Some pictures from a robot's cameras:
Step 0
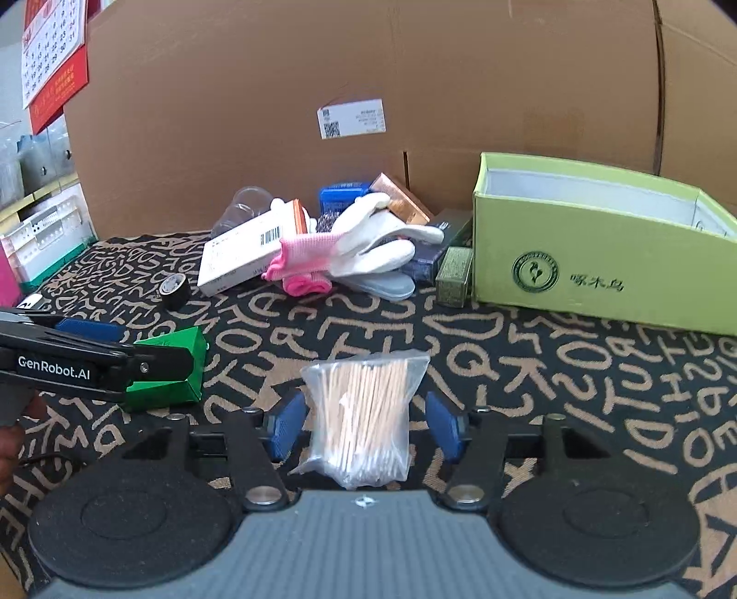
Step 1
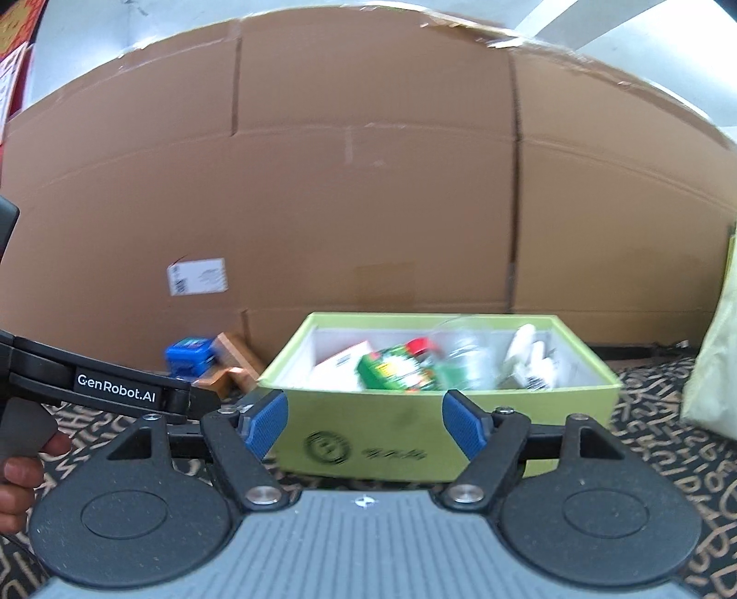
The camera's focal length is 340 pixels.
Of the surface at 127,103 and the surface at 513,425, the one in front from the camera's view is the surface at 513,425.
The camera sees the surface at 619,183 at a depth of 36.0 centimetres.
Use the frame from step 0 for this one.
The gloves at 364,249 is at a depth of 28.3 centimetres.
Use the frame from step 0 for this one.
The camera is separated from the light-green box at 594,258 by 20.1 centimetres.
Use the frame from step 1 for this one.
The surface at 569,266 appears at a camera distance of 39.8 centimetres.
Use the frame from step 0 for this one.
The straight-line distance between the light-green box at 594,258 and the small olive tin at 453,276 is 10.9 centimetres.
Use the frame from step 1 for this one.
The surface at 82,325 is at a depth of 40.7 centimetres.
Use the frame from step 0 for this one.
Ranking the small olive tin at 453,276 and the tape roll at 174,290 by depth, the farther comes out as the tape roll.
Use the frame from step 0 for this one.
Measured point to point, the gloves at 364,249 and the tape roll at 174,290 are 18.3 centimetres apart.
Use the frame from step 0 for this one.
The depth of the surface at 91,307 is 32.2 centimetres.
